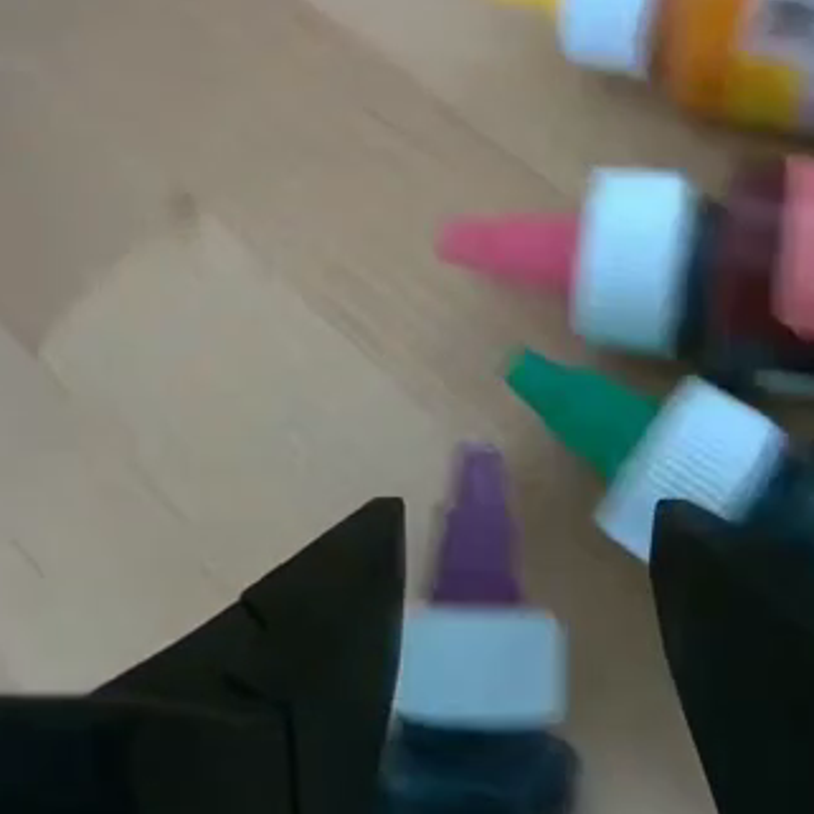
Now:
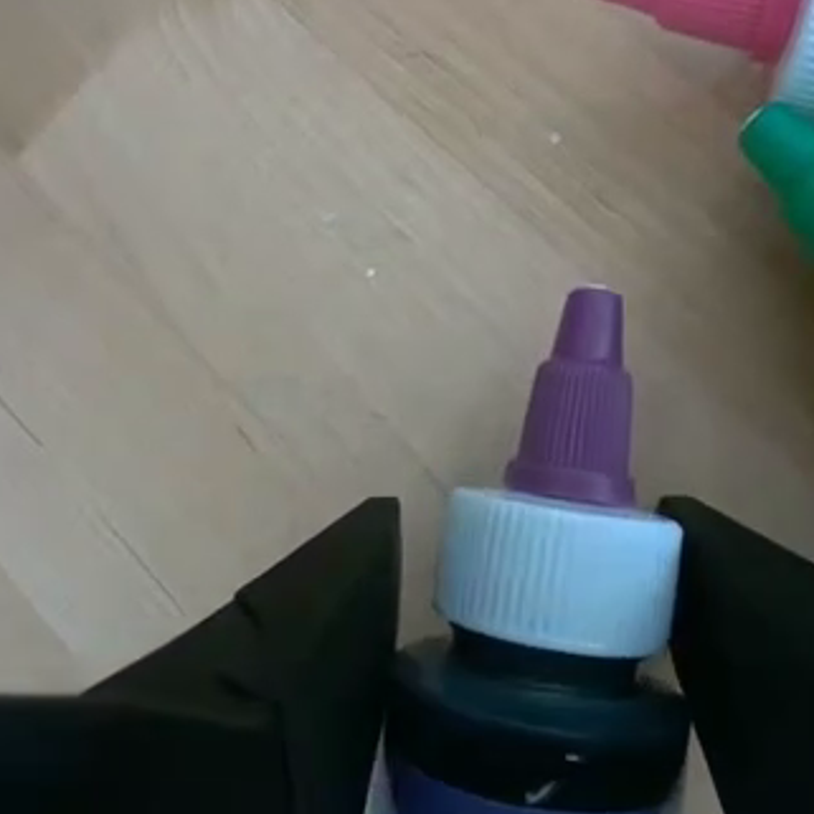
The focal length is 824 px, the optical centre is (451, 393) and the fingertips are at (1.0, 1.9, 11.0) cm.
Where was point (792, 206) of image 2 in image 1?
[552, 420]
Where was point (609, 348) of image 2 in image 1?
[496, 495]
